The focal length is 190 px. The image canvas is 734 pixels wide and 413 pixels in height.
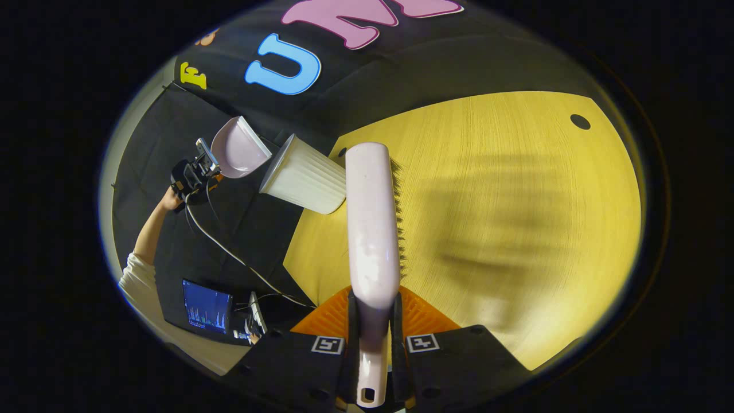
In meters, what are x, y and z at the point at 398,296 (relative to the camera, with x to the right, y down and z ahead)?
(0.021, 0.067, 0.112)

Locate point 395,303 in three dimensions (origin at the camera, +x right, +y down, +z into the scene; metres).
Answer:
(0.018, 0.069, 0.105)

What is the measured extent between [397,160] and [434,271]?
0.303 metres

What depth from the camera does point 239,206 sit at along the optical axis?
0.875 meters

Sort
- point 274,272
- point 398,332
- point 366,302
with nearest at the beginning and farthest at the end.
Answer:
point 398,332
point 366,302
point 274,272

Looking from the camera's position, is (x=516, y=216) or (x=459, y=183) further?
(x=459, y=183)

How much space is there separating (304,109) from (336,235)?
623mm

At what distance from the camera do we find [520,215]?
18.3 centimetres

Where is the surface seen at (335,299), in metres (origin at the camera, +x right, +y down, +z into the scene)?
(-0.023, 0.070, 0.112)

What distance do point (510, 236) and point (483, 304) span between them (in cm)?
10.8

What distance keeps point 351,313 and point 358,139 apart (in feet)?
2.228

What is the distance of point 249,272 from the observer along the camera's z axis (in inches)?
38.59

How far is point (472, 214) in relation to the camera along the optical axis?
243 mm

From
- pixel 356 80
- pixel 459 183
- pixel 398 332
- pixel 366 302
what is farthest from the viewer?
pixel 356 80

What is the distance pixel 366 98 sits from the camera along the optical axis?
0.497m

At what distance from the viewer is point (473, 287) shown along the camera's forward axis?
0.198 metres

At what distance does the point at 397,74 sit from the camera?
0.357 metres

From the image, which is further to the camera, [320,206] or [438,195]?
[320,206]

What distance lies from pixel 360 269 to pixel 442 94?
51.9cm

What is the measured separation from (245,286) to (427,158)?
4.375 ft

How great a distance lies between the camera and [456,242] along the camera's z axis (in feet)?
0.813

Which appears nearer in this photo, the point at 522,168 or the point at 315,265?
the point at 522,168

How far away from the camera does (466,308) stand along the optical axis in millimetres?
189
